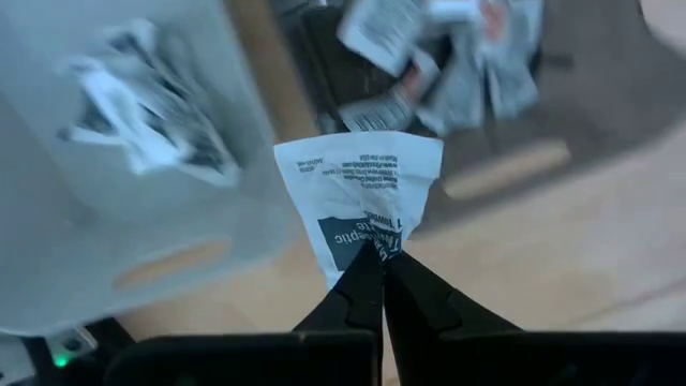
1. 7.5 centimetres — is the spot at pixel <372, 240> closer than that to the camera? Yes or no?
no
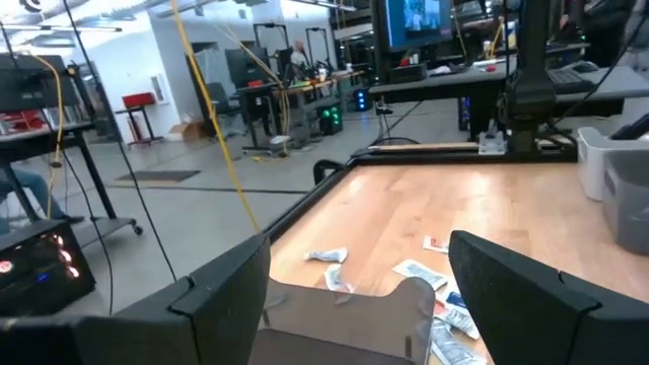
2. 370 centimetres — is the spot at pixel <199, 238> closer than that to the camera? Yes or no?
yes
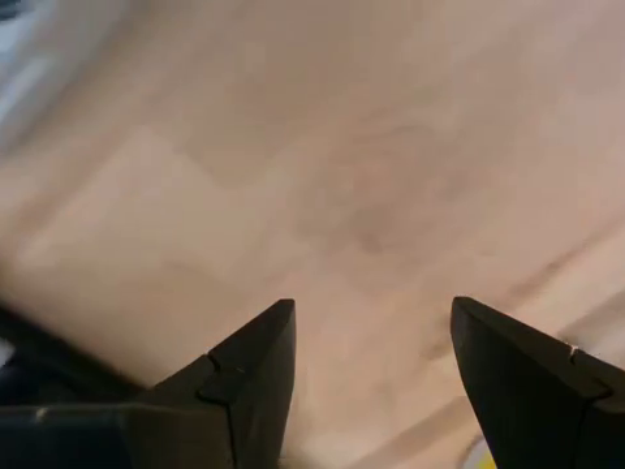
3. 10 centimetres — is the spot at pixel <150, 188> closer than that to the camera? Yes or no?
no
